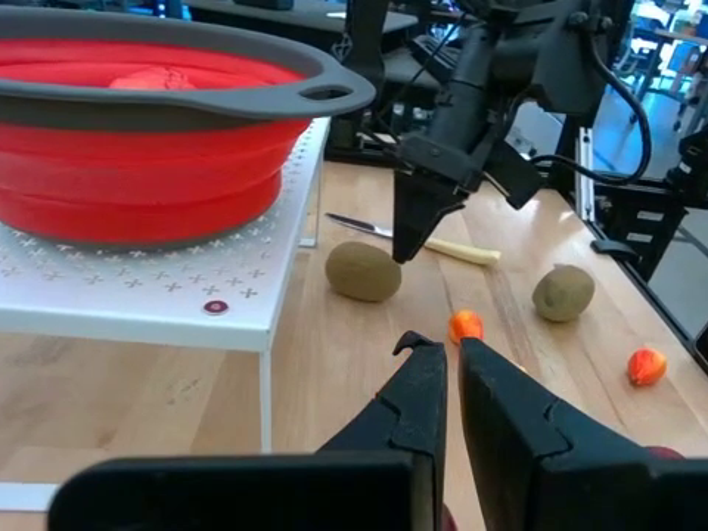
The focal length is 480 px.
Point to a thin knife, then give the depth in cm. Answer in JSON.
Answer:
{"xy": [460, 251], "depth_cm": 53.5}

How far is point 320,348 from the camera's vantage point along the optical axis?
392 millimetres

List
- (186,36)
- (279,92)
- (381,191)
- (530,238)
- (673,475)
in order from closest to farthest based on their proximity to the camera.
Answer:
(673,475) → (279,92) → (186,36) → (530,238) → (381,191)

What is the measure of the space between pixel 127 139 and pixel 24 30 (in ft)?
0.571

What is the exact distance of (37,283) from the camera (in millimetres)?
210

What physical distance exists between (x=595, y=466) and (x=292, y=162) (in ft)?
1.083

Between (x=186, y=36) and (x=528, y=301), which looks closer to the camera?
(x=186, y=36)

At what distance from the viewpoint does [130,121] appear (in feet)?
0.559

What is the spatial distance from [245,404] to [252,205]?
15.7cm

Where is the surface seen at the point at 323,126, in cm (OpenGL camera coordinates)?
(-2.6, 12.7, -44.1)

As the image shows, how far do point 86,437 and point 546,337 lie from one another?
36.6 centimetres

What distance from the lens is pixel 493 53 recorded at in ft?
1.196

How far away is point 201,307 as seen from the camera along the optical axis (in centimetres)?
20.5

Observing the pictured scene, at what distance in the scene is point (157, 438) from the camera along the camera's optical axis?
31.0 cm

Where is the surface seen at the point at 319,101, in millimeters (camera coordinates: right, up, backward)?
(-14, 69, -203)

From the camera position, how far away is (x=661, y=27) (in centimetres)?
410.1

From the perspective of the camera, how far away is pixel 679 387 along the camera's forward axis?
38.5 centimetres

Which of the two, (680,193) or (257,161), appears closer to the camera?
(257,161)
